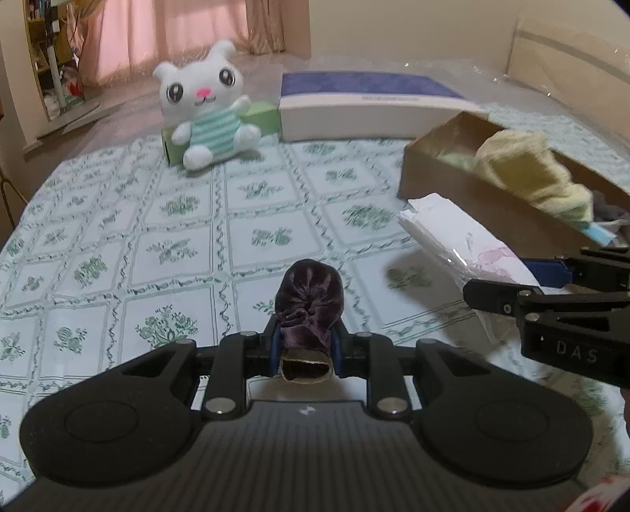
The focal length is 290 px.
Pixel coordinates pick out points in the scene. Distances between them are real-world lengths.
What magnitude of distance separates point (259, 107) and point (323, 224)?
0.274 metres

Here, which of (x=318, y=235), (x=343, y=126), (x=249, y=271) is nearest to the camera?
(x=249, y=271)

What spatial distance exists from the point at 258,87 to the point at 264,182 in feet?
1.621

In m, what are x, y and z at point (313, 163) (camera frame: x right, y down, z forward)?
(0.009, -0.115, 0.379)

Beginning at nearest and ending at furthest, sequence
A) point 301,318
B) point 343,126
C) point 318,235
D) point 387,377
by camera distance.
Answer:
point 387,377 < point 301,318 < point 318,235 < point 343,126

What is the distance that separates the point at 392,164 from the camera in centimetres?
37.1

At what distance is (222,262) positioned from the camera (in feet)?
0.824

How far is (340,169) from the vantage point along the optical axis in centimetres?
36.2

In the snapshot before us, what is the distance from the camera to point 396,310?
8.30 inches

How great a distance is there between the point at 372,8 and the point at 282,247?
1.272 m

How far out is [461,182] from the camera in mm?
248

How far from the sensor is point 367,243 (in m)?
0.264

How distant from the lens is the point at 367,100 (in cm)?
40.6

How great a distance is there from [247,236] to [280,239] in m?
0.033

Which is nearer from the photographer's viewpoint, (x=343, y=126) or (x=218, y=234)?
(x=218, y=234)

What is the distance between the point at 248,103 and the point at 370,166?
0.194 meters

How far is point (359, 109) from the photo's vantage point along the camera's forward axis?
0.400 meters

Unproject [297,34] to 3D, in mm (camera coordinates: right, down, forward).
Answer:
(-48, -1067, 1174)

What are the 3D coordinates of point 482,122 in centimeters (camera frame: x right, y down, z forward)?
(27.0, -19.6, 36.1)

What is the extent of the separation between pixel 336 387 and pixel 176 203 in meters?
0.273

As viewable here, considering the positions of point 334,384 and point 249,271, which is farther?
point 249,271

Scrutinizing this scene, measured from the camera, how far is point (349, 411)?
5.8 cm

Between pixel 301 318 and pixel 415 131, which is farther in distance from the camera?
pixel 415 131
